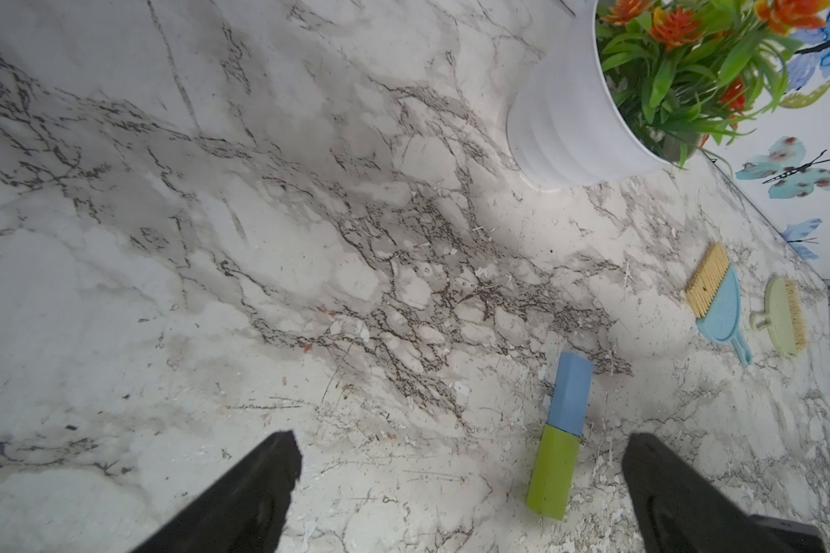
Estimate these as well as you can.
1. For the green block near (552,472), give the up-or-down offset from the gripper's boresight in the wrist image.
a) down 7 in
b) up 7 in
a)
2. The blue block near (571,395) is how far from the camera?
a) 24 in
b) 12 in
c) 17 in
d) 35 in
b)
3. Where's the green block near (552,472) relative to the claw, left or right?
a) left
b) right
b)
4. left/right distance from the fingertips to the blue block near (571,395)
a) left 4 in
b) right 4 in
b)
5. What is the depth gap between the gripper fingertips and the green block near (552,472), along the approach direction only?
a) 39 in
b) 4 in
c) 9 in
d) 19 in
b)
